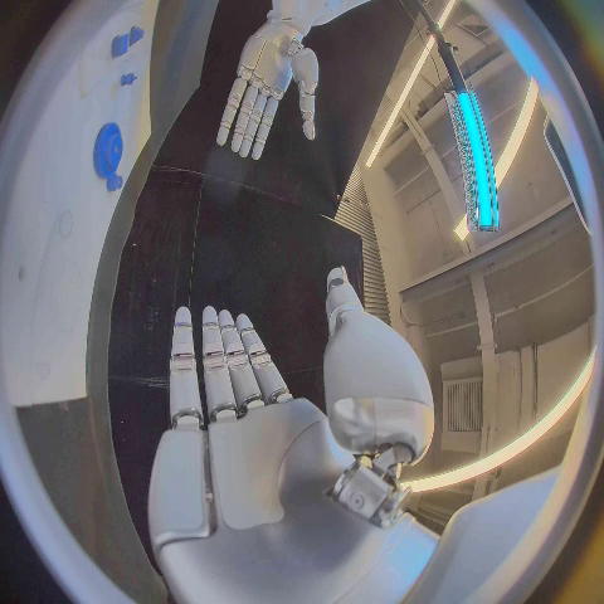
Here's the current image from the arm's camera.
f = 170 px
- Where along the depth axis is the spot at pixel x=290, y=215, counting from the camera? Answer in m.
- 0.932 m
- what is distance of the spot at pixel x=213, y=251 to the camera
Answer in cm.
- 70.0 cm
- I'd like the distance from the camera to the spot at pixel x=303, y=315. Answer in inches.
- 35.0 in
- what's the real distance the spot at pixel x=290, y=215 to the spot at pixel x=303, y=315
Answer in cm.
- 46.1 cm
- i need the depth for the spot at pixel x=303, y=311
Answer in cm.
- 89.3 cm
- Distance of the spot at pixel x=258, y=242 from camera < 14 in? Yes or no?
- no
